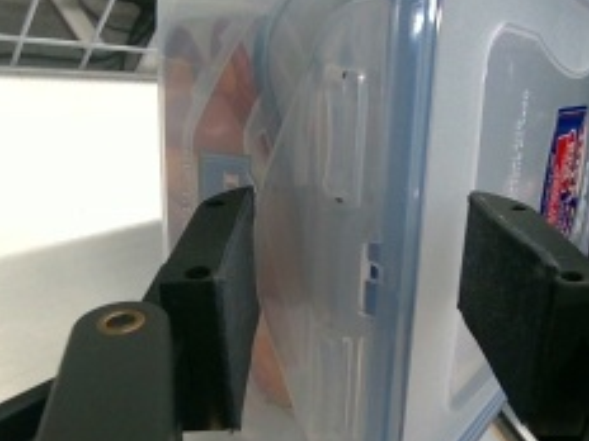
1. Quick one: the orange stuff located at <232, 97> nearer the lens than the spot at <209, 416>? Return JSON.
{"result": false}
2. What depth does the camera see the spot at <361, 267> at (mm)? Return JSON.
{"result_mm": 120}
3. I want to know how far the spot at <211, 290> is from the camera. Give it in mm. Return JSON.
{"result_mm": 83}
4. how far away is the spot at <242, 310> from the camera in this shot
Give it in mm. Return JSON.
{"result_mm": 100}
